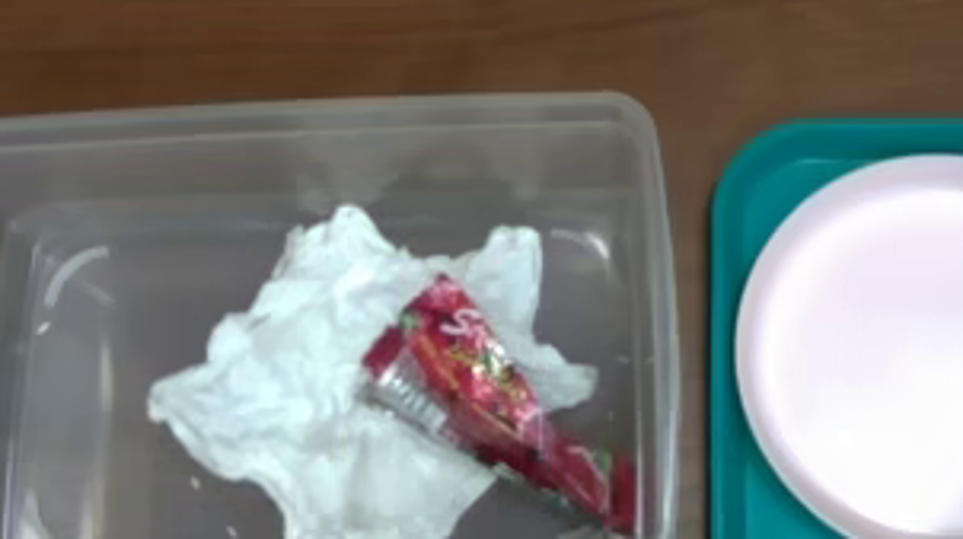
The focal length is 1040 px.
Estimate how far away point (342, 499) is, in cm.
45.5
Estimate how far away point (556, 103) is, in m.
0.402
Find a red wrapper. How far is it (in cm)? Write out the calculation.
Position in the image: (451, 384)
Opposite edges: (400, 327), (587, 514)
Apparent span = √((587 − 400)² + (514 − 327)²) = 264 px
Physical span ≈ 11.2 cm
Depth = focal length × physical span ÷ apparent span = 1040 × 11.2 ÷ 264 = 44.1 cm
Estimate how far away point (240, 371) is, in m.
0.460
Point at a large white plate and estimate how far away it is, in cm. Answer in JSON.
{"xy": [945, 314], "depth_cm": 47.8}
